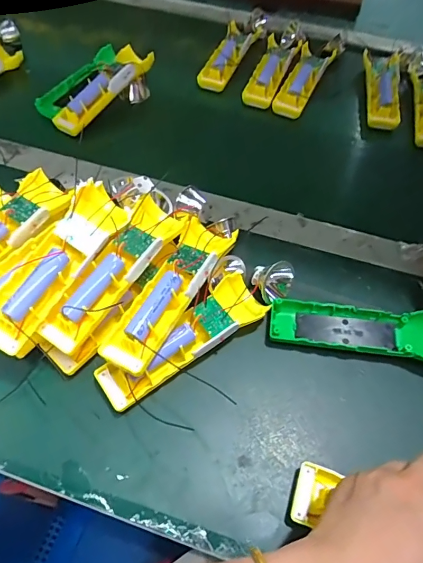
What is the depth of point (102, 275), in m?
0.35
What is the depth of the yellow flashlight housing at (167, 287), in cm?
36.9
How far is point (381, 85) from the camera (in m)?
0.59
